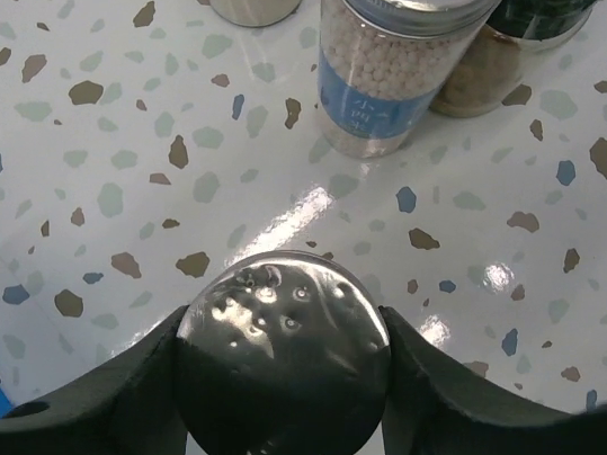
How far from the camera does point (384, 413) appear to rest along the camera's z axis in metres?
0.115

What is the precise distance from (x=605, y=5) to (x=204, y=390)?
1.086ft

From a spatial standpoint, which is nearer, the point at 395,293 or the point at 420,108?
the point at 420,108

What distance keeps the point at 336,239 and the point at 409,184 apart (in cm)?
5.6

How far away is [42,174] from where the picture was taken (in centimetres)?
27.2

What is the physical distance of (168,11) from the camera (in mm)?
283

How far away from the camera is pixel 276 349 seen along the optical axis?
0.109 meters

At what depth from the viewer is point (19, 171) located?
0.894 ft

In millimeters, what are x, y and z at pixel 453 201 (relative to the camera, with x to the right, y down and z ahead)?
(91, -16, 264)

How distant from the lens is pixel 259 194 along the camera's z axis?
0.267 metres

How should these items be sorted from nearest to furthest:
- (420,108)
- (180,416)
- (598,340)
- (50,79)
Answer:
(180,416)
(420,108)
(598,340)
(50,79)

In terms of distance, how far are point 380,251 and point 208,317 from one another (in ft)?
0.542

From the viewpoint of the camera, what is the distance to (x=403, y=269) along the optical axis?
25.9cm

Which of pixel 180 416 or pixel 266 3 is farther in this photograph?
pixel 266 3

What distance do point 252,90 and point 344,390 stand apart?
0.214 m

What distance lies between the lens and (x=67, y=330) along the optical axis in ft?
0.852

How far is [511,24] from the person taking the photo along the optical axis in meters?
0.178

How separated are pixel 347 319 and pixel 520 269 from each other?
0.621 ft

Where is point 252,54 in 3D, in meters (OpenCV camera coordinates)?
(-0.032, -0.108, 0.278)

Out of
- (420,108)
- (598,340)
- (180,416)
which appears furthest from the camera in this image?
(598,340)

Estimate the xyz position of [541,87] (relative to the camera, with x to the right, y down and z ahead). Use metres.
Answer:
(0.149, -0.088, 0.272)

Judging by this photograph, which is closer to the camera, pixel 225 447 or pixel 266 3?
pixel 225 447

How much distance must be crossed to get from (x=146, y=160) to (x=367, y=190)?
0.136 meters
